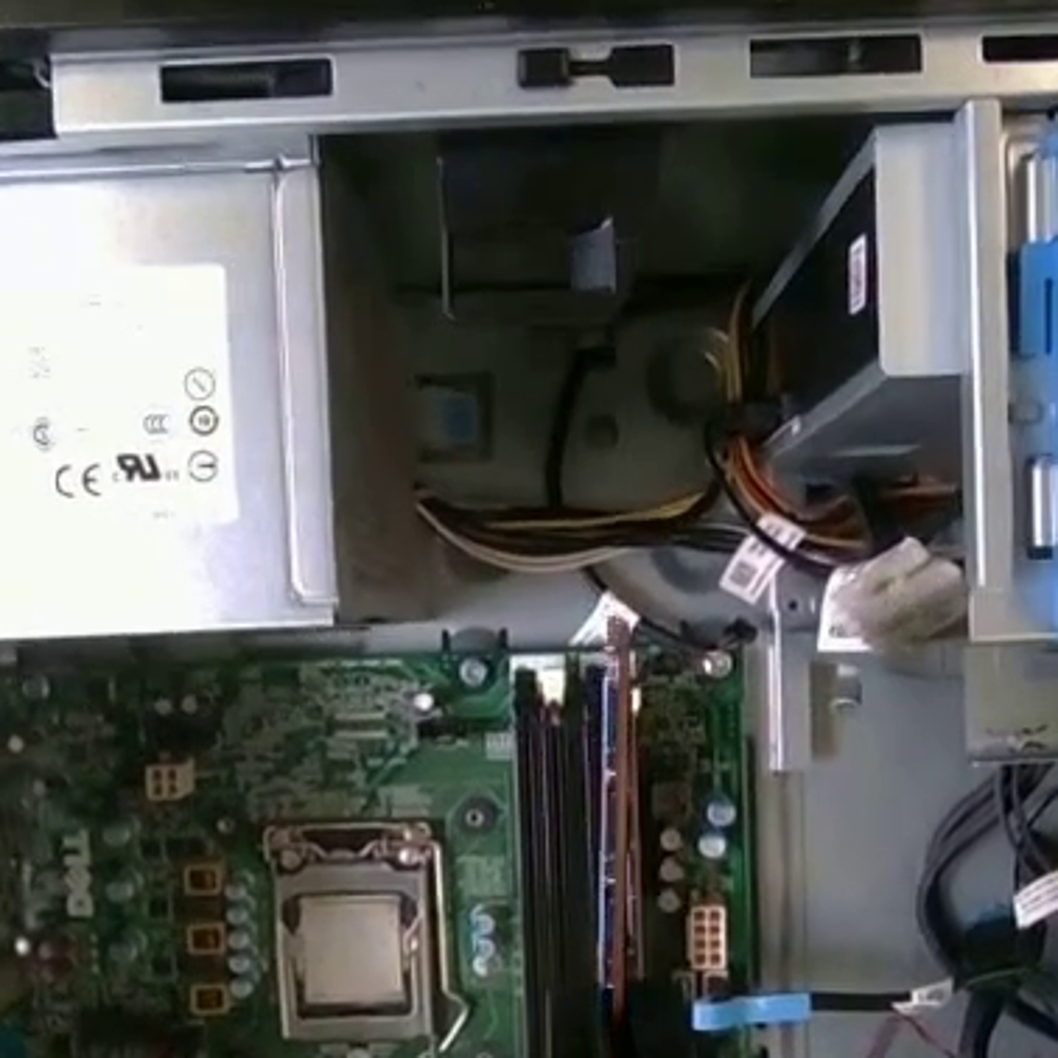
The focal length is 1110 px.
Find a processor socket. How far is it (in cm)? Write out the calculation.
Position in the image: (354, 883)
Edges: (355, 824), (375, 1039)
Span in the image = √((375 - 355)² + (1039 - 824)²) = 216 px
True span ≈ 6.5 cm
Depth = focal length × true span / span in the image = 1110 × 6.5 / 216 = 33.4 cm
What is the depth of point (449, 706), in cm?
33.0
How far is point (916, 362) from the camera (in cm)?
18.1
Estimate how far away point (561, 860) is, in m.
0.325
